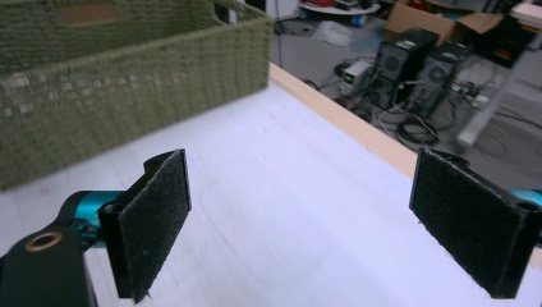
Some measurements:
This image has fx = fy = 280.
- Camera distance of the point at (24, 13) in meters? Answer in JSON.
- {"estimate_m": 0.41}
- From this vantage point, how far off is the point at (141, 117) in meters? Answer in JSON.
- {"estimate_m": 0.36}
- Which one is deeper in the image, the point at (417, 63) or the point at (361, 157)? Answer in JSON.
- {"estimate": "point at (417, 63)"}
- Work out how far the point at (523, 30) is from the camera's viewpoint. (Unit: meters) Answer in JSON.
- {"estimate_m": 1.96}
